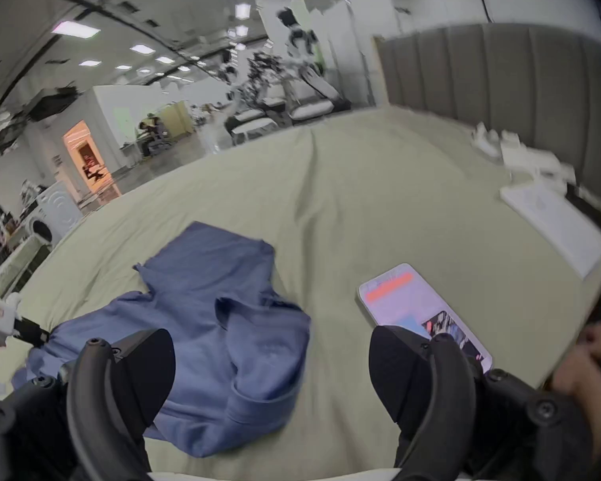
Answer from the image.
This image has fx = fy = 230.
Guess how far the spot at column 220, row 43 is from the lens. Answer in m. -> 5.328
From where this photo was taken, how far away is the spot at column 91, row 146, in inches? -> 181.8
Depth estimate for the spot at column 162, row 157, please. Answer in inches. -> 195.9
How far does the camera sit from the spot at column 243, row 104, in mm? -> 3467
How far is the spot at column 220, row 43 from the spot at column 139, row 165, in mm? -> 4985
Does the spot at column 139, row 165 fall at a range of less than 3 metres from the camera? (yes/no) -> no
